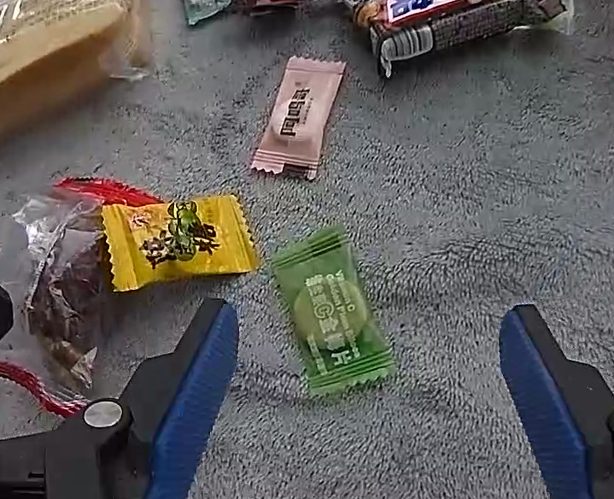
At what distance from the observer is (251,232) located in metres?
0.17

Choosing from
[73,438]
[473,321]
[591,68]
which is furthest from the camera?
[591,68]

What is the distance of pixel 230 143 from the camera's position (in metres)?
0.18

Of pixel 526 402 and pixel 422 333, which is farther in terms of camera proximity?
pixel 422 333

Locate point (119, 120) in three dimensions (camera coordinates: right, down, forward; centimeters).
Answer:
(-7.5, -4.9, 19.4)

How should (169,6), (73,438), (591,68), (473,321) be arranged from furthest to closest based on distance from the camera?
1. (169,6)
2. (591,68)
3. (473,321)
4. (73,438)

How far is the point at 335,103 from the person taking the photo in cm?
17.8

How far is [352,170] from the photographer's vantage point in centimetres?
16.7

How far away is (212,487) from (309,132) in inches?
4.58

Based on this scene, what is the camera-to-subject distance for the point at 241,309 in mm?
157

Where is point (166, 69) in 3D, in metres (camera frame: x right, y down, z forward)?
(-0.059, -0.071, 0.200)

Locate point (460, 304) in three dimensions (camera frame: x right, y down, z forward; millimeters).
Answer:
(43, 16, 145)

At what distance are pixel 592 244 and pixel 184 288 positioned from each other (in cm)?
12.6

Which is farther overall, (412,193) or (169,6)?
(169,6)

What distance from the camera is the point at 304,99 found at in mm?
177

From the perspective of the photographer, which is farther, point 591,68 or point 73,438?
point 591,68

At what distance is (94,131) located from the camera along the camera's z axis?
195 mm

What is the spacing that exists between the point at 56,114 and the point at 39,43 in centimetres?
3.5

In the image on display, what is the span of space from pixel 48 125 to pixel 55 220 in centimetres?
7.6

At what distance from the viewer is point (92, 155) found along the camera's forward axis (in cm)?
19.1

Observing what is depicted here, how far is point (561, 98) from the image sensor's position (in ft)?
0.53

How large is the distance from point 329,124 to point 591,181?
90 mm

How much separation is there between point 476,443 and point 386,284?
2.06 inches
